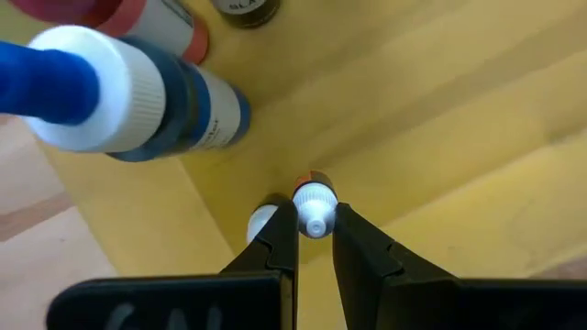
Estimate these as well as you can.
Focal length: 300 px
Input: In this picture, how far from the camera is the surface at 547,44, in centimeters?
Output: 14.2 cm
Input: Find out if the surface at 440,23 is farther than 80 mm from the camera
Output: yes
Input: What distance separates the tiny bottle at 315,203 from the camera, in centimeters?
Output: 10.3 cm
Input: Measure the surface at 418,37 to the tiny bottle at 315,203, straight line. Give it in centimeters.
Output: 10.4 cm
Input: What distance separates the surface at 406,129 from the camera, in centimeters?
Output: 15.2 cm
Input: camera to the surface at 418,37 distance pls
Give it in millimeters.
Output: 147 mm
